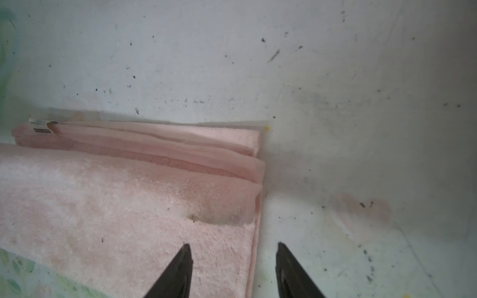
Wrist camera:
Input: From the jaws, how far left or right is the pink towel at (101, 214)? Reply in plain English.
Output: In the left-right direction, the pink towel at (101, 214) is displaced from the claw by 13.8 centimetres left.
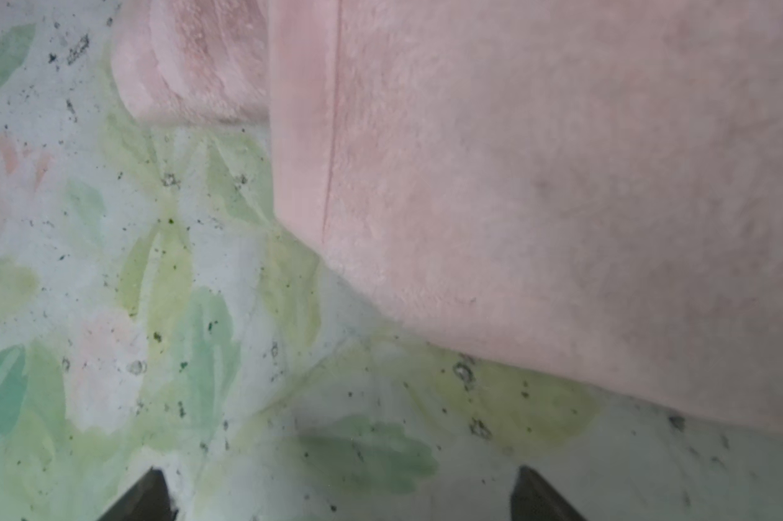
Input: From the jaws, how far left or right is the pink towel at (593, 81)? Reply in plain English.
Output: In the left-right direction, the pink towel at (593, 81) is displaced from the claw by 5.0 centimetres right.
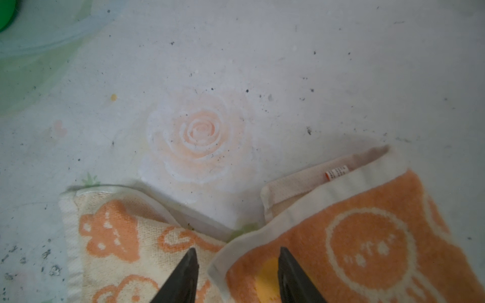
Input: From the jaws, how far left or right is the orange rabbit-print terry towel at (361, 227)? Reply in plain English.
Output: In the left-right direction, the orange rabbit-print terry towel at (361, 227) is displaced from the claw by 7.8 centimetres right.
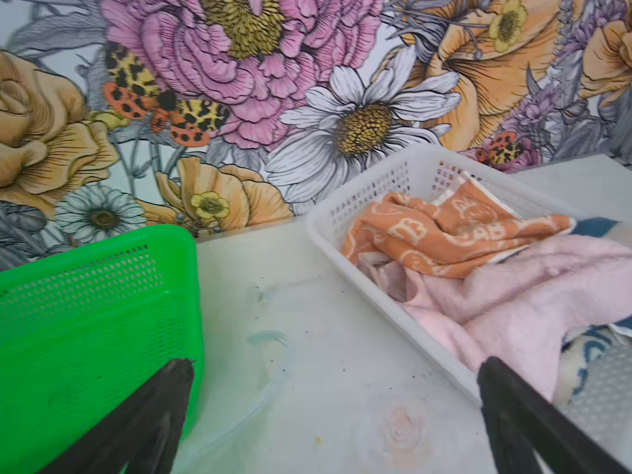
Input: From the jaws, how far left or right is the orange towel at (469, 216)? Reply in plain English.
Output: In the left-right direction, the orange towel at (469, 216) is displaced from the claw by 19.8 centimetres right.
